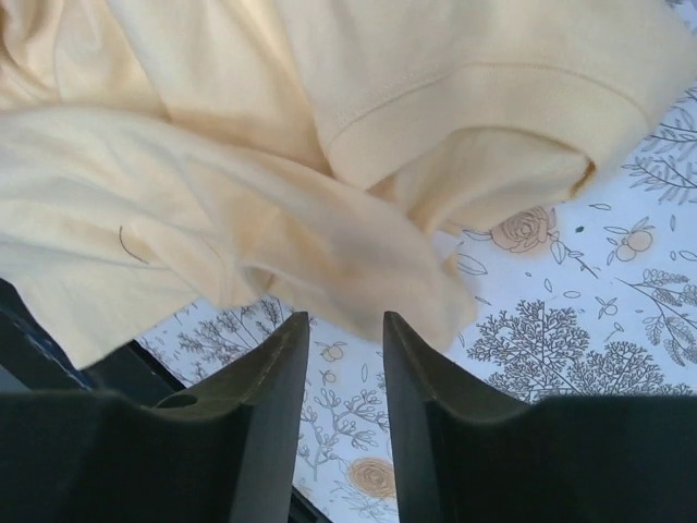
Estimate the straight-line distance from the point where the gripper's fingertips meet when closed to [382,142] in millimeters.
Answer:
70

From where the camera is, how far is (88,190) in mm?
209

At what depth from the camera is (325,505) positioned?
323 millimetres

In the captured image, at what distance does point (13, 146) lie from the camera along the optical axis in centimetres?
20.0

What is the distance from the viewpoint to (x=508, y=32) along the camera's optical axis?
14.4 cm

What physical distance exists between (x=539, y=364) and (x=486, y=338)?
0.105 feet

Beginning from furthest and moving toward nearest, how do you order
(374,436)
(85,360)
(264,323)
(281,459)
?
1. (85,360)
2. (374,436)
3. (264,323)
4. (281,459)

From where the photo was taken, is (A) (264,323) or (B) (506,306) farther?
(A) (264,323)

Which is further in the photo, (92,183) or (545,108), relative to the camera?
(92,183)

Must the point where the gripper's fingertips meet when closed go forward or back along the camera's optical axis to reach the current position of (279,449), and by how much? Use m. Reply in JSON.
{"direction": "back", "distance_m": 0.070}

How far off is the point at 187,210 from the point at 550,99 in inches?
6.47

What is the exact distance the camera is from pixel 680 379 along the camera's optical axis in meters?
0.214

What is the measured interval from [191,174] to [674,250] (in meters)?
0.214

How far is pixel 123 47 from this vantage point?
0.638 feet

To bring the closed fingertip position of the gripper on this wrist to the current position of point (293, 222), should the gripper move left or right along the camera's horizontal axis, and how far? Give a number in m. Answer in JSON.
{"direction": "left", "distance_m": 0.025}

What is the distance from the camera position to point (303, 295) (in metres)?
0.231

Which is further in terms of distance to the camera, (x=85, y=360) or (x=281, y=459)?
(x=85, y=360)

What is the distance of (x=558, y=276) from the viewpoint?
205mm

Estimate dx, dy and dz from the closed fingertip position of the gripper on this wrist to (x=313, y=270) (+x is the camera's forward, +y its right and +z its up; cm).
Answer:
(5.8, -1.6, 1.7)

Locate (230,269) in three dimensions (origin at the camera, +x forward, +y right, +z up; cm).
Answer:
(23.3, -6.5, -0.2)

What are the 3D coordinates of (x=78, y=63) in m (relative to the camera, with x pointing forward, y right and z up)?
(0.199, -0.127, 0.095)

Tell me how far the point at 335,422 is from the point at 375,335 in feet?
0.277

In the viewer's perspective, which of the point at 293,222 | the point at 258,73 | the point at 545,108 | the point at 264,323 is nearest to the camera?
the point at 545,108

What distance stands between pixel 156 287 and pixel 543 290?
0.737 ft

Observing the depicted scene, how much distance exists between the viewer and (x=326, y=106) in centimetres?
16.4

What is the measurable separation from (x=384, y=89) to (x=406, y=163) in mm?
30

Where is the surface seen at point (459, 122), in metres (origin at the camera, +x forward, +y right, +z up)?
(0.160, 0.041, 0.054)
